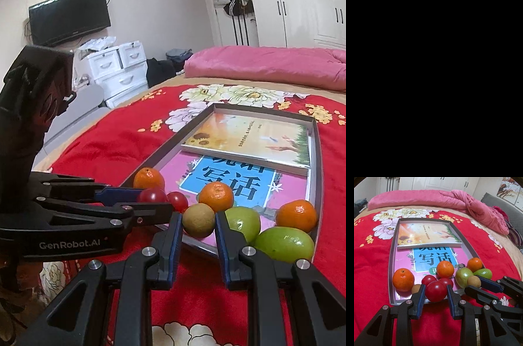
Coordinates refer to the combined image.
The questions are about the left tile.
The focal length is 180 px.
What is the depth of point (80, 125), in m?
1.03
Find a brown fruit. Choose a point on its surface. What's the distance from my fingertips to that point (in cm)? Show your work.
Where the fingertips would meet: at (201, 219), depth ≈ 12.9 cm
Brown fruit: at (198, 219), depth ≈ 10.7 cm
Forward = object depth - fingertip depth = 10.7 - 12.9 = -2.2 cm
Right of the fingertips ≈ -0.2 cm
Down from the fingertips ≈ -0.6 cm
Total distance = sqrt(forward^2 + right^2 + down^2) = sqrt((-2.2)^2 + (-0.2)^2 + (-0.6)^2) = 2.3 cm
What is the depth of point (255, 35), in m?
2.33
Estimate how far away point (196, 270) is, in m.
0.15
